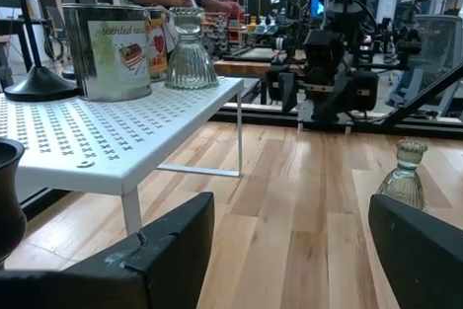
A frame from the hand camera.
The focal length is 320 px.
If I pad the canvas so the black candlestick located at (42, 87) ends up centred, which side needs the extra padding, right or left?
Left
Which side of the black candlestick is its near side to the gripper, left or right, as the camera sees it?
Right
